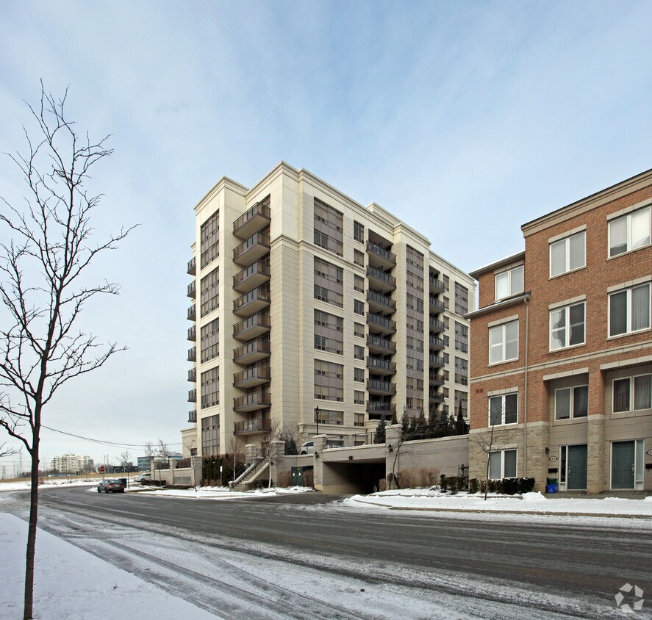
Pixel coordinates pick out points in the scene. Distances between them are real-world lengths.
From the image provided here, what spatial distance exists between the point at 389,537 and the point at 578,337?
1443 cm

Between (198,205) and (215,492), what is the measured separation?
35.5 metres

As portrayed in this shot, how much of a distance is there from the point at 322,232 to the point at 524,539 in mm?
46372

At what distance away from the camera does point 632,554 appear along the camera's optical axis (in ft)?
29.0

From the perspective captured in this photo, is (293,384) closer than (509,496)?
No

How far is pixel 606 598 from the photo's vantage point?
20.8 ft

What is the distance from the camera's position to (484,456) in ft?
81.0

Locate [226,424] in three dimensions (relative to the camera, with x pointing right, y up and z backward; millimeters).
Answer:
(-10338, -11820, -53031)

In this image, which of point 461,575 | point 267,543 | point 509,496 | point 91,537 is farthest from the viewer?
point 509,496

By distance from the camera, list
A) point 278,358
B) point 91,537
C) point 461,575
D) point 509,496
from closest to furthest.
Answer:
point 461,575
point 91,537
point 509,496
point 278,358

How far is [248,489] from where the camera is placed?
135 feet

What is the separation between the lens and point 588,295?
22.0 metres

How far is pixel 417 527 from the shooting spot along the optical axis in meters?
13.9

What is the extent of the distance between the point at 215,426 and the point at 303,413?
1138 cm

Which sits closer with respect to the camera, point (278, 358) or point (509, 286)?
point (509, 286)

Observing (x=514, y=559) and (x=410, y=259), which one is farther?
(x=410, y=259)

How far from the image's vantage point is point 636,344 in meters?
20.0

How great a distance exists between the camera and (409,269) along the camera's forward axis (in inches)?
2633

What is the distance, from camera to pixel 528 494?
2119 cm

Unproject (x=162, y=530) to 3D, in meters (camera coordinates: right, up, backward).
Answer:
(-4.93, -6.65, -15.43)

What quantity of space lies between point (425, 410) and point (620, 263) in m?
48.2

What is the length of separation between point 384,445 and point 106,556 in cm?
2303

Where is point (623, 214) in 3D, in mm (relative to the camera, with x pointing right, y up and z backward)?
(12390, 3992, -21344)
